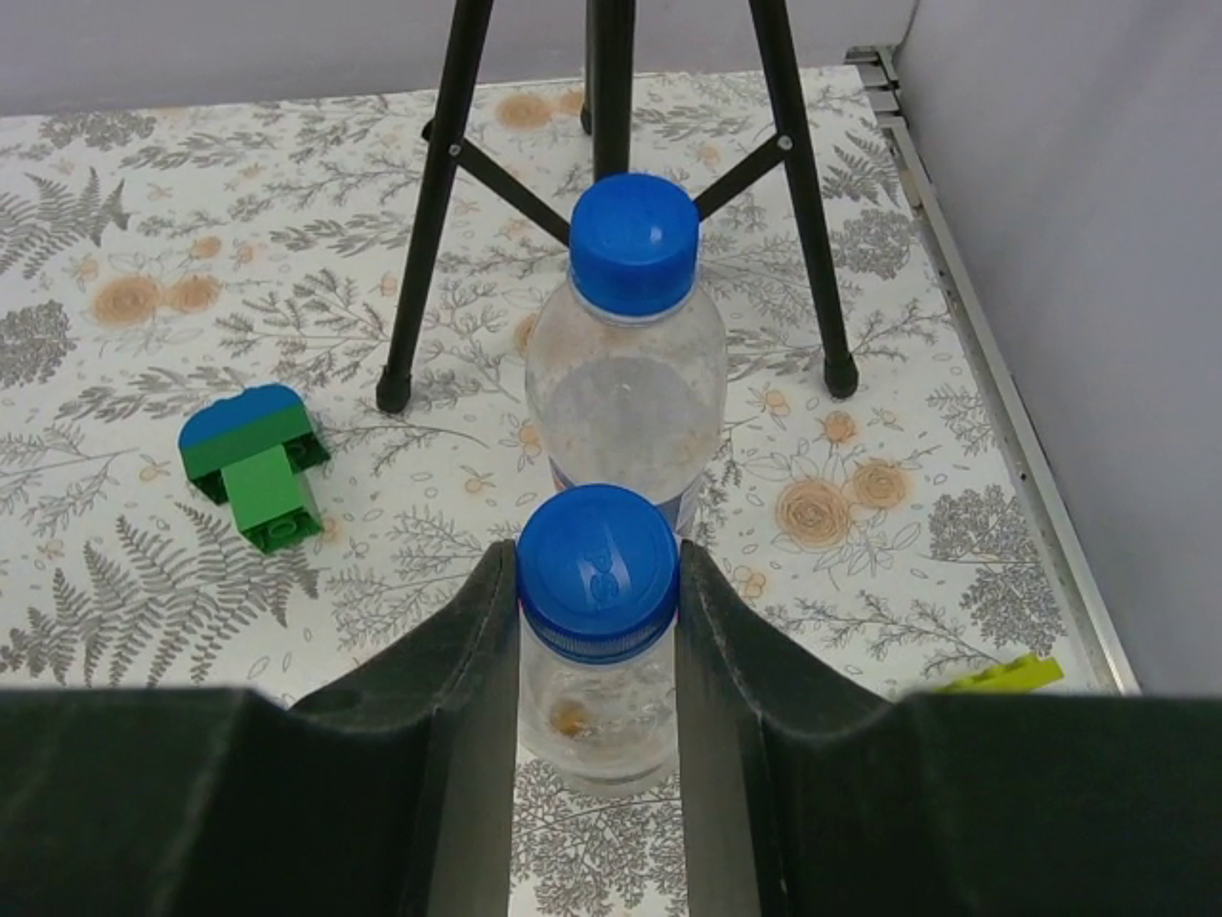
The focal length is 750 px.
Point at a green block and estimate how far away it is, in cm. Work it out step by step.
Location: (270, 495)
Edge pixels: (252, 455), (288, 545)
Size in the image = √((288 − 252)² + (545 − 455)²) = 97 px
True size ≈ 4.9 cm
Distance = focal length × true size ÷ size in the image = 750 × 4.9 ÷ 97 = 37.9 cm
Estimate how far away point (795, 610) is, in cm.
36.9
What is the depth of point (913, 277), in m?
0.465
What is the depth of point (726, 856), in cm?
6.9
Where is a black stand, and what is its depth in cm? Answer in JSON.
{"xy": [464, 42], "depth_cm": 27.4}
